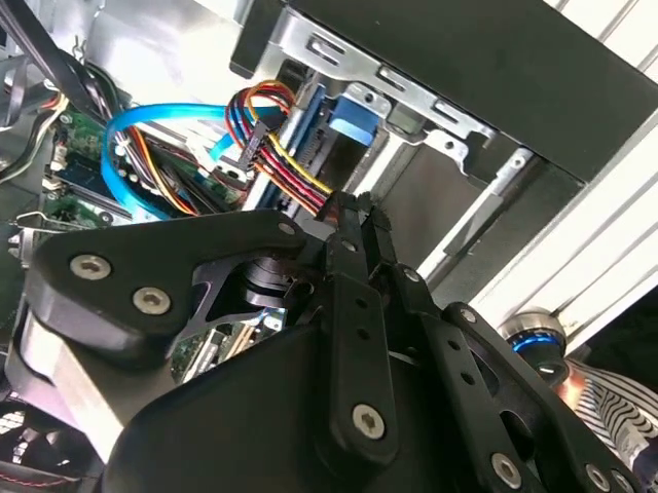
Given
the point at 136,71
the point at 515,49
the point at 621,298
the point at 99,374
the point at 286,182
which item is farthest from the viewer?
the point at 621,298

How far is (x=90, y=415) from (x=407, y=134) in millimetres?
135

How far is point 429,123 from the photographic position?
0.509 ft

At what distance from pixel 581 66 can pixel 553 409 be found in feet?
0.334

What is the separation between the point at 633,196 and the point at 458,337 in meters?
0.338

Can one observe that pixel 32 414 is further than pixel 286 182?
Yes

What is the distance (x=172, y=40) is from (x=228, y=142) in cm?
10.0

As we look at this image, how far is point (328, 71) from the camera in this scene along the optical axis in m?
0.132

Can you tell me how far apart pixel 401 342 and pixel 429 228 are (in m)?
0.130

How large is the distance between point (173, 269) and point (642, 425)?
0.800 meters

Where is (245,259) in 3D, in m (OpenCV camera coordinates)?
(-0.020, 0.004, 0.098)

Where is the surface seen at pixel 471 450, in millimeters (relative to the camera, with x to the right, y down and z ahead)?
(24, 34, 67)

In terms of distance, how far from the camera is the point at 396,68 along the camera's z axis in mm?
127

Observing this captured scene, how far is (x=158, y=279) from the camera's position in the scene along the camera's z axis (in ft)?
0.244

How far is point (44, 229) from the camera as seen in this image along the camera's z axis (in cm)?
32.5

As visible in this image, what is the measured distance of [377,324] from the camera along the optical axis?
0.285 feet

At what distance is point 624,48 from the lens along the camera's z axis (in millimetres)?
283

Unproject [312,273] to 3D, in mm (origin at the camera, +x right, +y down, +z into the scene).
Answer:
(-4, 8, 112)

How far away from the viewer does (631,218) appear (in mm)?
351

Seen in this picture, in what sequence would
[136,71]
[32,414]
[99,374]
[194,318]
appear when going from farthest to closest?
[32,414] > [136,71] > [194,318] > [99,374]

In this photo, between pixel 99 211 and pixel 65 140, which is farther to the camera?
pixel 99 211

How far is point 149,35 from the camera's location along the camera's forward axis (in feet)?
0.923

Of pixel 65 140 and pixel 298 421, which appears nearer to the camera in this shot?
pixel 298 421
